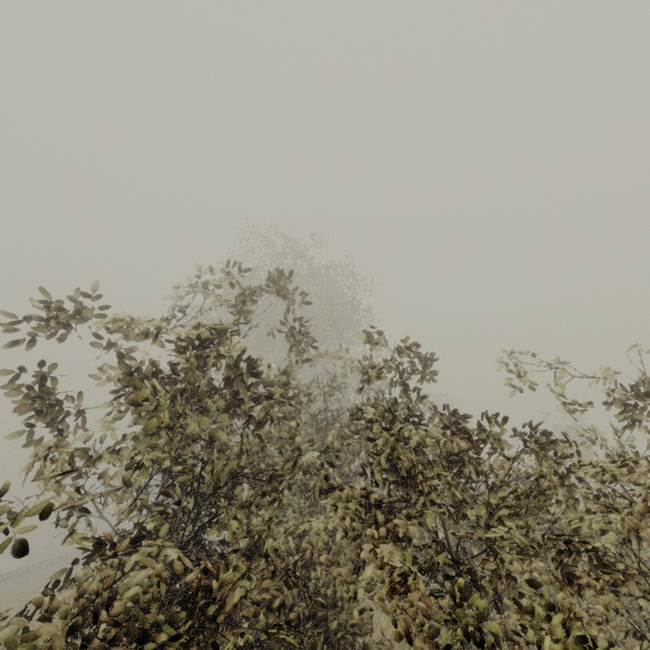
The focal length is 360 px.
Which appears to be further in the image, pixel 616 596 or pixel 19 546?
pixel 616 596

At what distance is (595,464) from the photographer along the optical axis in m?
3.24

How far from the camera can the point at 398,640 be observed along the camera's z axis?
2319 millimetres

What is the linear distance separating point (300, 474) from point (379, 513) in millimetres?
4006

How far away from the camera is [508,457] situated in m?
3.88

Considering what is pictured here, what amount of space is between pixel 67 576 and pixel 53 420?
1.84m

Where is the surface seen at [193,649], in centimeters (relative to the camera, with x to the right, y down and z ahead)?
(-140, 343, 391)

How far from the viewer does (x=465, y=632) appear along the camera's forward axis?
2548 millimetres

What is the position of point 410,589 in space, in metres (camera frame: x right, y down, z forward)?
(0.62, 1.93, 2.66)

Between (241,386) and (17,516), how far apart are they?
2210 millimetres

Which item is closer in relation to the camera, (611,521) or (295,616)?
(611,521)

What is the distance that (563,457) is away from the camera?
4061 mm

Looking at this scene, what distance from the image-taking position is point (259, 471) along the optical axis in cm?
443

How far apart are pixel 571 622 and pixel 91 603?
3.59 meters

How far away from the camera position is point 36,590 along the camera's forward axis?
2230cm

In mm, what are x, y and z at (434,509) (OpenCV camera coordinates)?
(1084, 1836, 3606)

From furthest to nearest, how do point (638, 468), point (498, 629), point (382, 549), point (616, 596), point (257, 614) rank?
1. point (257, 614)
2. point (638, 468)
3. point (616, 596)
4. point (382, 549)
5. point (498, 629)

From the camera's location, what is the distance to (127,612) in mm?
3611

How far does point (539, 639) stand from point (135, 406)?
358cm

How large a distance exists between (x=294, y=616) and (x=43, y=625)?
11.1ft

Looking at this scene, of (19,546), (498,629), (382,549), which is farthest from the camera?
(382,549)

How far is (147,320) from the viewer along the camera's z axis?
146 inches

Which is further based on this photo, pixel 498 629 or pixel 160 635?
pixel 160 635
